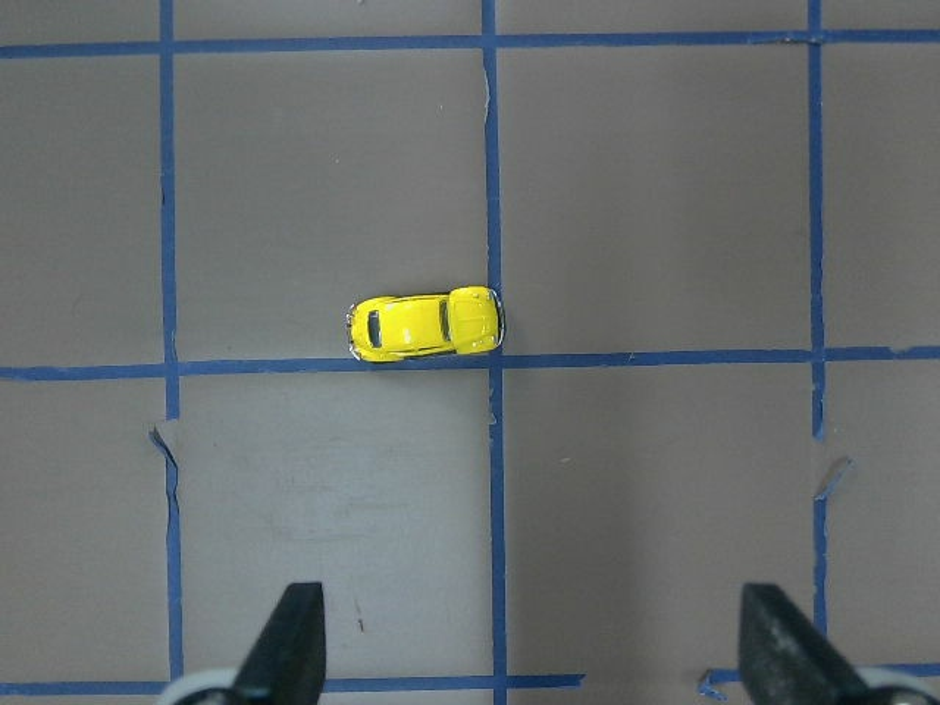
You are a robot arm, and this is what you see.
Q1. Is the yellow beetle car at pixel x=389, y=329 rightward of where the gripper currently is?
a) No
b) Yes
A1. a) No

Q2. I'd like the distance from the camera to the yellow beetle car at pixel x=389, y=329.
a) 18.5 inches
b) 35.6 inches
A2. a) 18.5 inches

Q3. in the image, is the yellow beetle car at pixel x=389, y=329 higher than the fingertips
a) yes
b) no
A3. a) yes

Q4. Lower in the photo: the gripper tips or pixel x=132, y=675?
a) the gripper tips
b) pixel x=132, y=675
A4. b) pixel x=132, y=675

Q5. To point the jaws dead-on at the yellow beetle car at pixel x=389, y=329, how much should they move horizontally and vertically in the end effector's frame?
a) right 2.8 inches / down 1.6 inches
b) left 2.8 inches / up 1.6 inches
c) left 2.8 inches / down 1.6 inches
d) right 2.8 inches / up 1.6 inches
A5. b) left 2.8 inches / up 1.6 inches

